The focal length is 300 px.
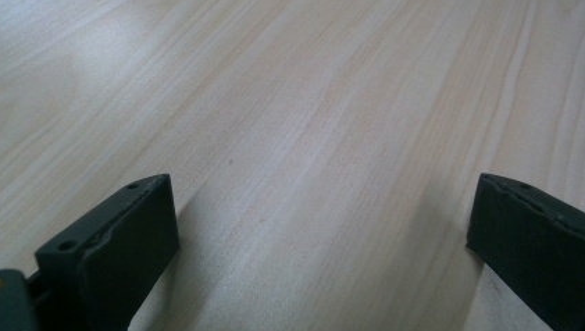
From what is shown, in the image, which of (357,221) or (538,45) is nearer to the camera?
(357,221)

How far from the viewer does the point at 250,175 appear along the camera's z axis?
0.358 feet

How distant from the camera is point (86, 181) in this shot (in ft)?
0.36

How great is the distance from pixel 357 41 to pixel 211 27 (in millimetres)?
69

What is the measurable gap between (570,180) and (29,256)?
186 millimetres

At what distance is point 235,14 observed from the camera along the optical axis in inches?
5.81

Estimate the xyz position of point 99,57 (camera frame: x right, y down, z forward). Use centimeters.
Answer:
(-8.8, -4.9, 13.7)

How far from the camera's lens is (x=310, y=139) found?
0.377 feet

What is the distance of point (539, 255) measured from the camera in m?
0.06

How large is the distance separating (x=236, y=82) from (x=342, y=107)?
4.6 cm

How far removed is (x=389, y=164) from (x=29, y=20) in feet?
0.60

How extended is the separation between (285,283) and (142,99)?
9.4cm

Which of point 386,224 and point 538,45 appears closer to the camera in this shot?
point 386,224

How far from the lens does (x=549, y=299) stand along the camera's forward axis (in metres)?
0.06

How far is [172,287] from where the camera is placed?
0.09 m

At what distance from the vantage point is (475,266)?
0.312 ft

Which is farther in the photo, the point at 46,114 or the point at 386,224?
the point at 46,114

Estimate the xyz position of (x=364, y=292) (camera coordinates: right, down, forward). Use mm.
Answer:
(22, 38, 91)

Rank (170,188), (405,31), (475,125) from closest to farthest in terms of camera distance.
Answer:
(170,188) → (475,125) → (405,31)

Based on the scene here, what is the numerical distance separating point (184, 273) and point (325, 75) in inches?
3.68

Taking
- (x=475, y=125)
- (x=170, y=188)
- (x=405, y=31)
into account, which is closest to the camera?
(x=170, y=188)

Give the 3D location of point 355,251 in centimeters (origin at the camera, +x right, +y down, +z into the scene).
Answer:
(2.0, 2.7, 9.6)

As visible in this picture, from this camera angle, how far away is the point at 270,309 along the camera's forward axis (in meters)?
0.09
